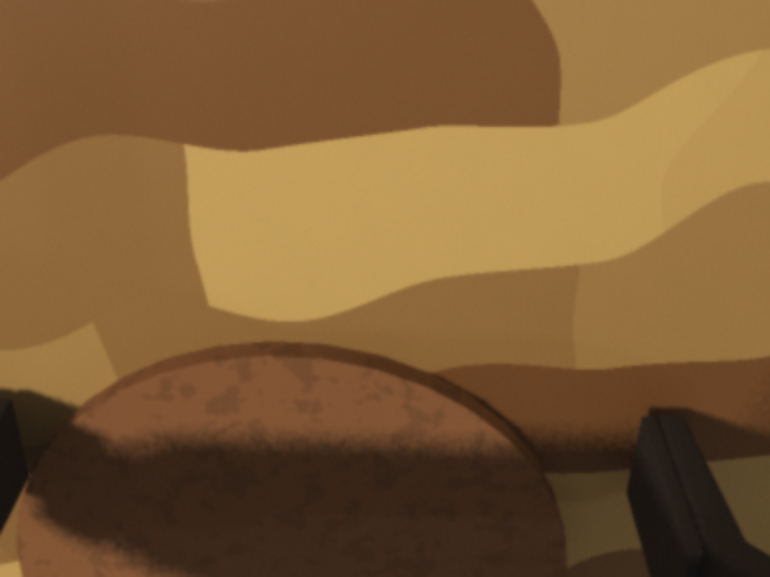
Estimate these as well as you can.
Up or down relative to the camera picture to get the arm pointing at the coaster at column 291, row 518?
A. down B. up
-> A. down
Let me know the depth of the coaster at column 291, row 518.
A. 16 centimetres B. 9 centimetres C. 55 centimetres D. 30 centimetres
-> A. 16 centimetres
